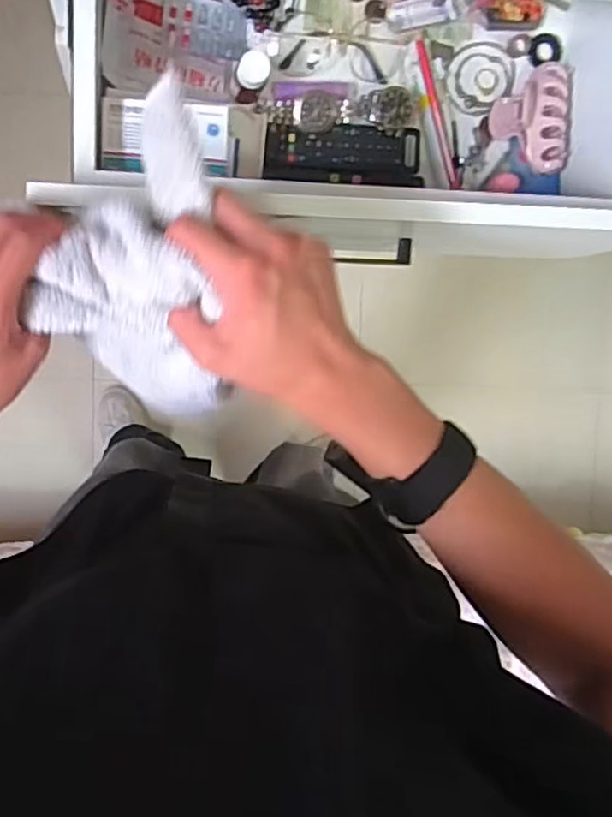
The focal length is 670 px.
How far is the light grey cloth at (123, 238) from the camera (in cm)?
41.9
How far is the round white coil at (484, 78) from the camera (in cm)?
66.9
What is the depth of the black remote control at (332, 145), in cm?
65.0
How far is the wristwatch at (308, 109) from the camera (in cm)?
63.2
